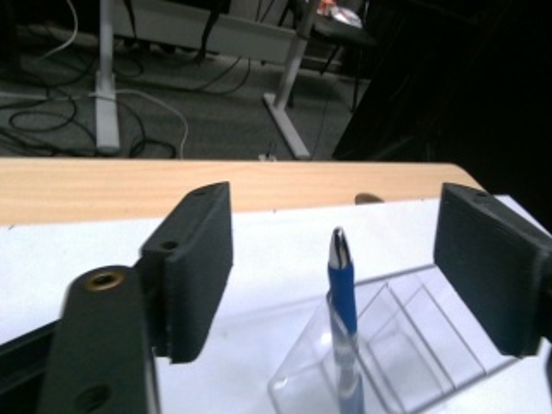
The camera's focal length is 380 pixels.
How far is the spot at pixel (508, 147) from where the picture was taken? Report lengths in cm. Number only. 113.5
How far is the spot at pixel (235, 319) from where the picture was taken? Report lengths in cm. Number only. 26.6
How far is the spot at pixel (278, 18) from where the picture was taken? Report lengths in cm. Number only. 193.5
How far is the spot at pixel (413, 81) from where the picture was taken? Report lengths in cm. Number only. 123.4
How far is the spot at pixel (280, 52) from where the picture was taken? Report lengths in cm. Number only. 164.2
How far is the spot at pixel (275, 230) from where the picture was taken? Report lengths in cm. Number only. 34.0
